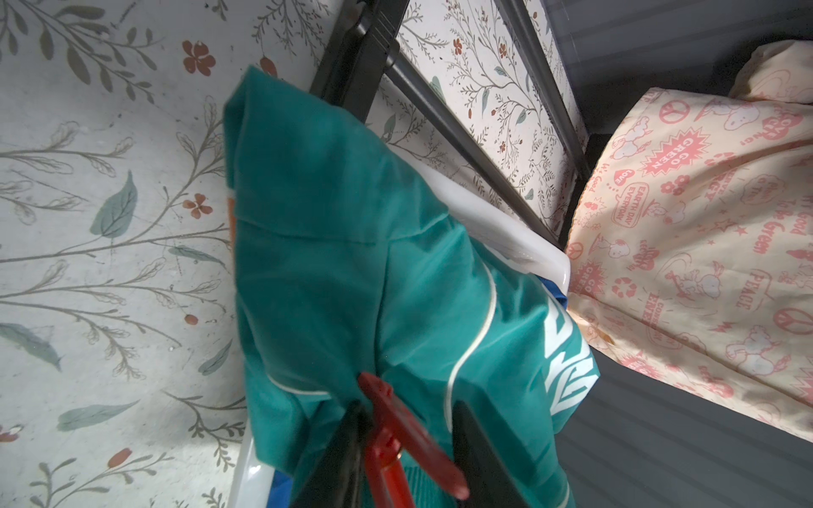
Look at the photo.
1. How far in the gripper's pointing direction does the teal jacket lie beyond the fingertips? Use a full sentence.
In the pointing direction, the distance still to close between the jaws and the teal jacket is 25 mm.
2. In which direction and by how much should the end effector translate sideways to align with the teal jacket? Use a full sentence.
Relative to the jaws, the side-to-side position of the teal jacket is 13 mm left.
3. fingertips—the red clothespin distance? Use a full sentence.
The distance separating the red clothespin from the fingertips is 16 mm.
